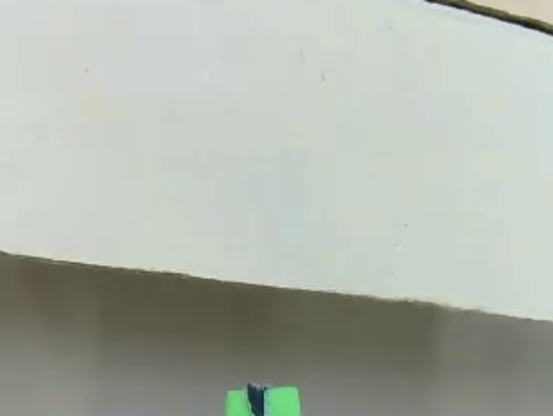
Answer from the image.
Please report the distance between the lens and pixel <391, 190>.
20.2 centimetres
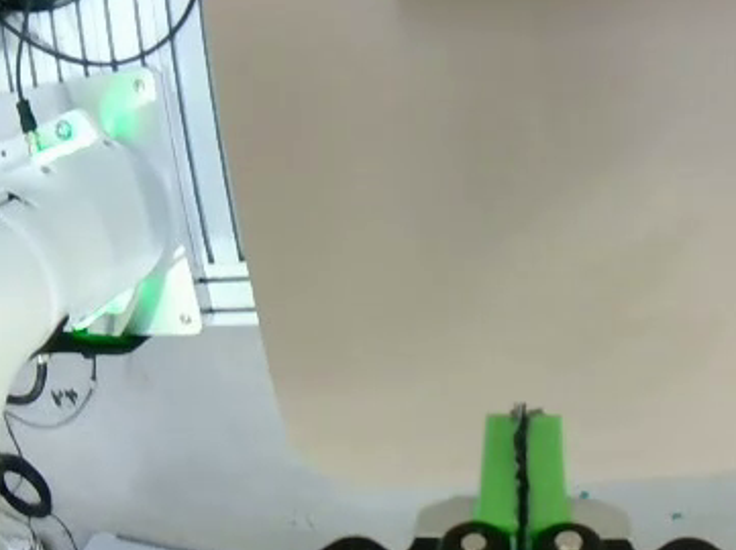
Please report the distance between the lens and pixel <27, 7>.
56.3 centimetres
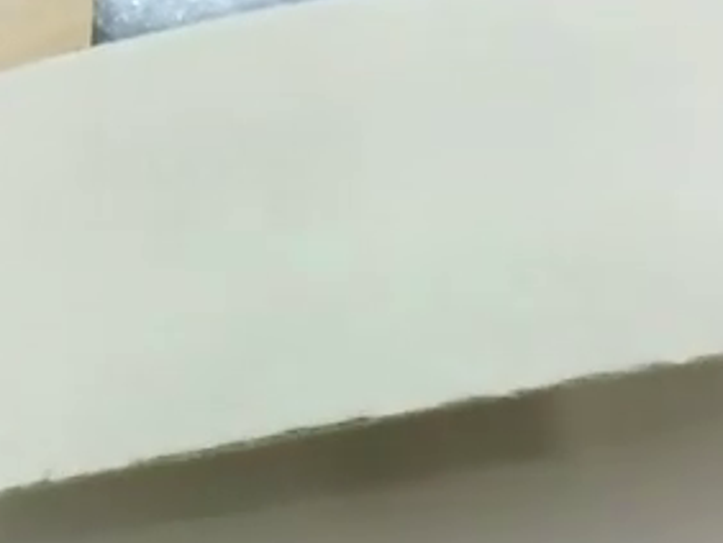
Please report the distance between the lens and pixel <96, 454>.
16.3 centimetres
